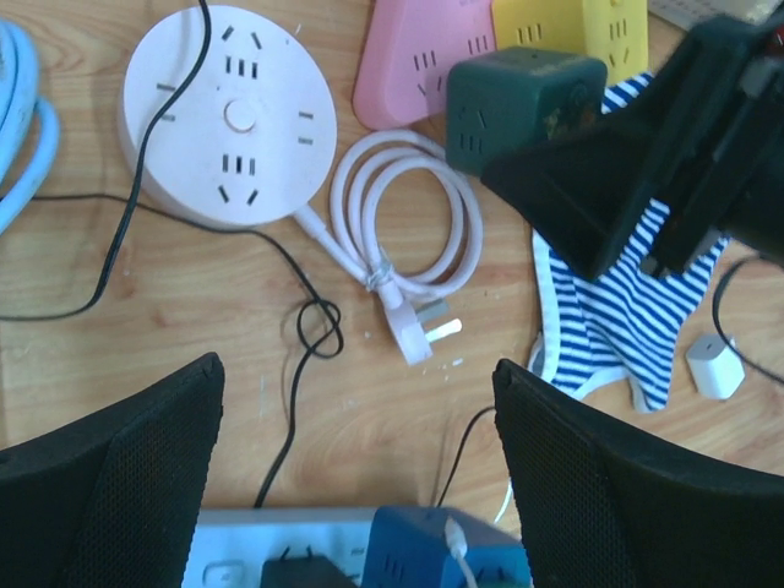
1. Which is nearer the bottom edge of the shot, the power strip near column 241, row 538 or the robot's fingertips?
the power strip near column 241, row 538
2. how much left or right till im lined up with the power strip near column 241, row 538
53 millimeters to the left
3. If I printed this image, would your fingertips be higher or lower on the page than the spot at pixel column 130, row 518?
higher
